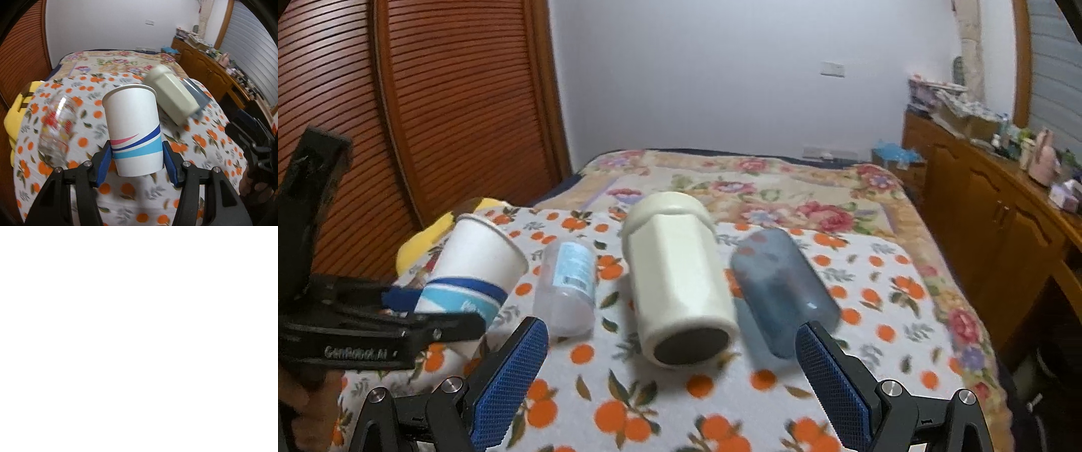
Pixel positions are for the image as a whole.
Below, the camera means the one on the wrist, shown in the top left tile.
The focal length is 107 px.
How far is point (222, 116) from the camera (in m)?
0.317
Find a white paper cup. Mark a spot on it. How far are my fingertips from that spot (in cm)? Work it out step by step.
Where the fingertips would meet: pixel (138, 143), depth ≈ 13.1 cm
White paper cup: pixel (134, 125), depth ≈ 9.3 cm
Forward = object depth - fingertip depth = 9.3 - 13.1 = -3.8 cm
Right of the fingertips ≈ -0.3 cm
Down from the fingertips ≈ -2.6 cm
Distance = √(forward² + right² + down²) = √((-3.8)² + (-0.3)² + (-2.6)²) = 4.6 cm
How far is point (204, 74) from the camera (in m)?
1.283
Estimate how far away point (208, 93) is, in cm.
38.9
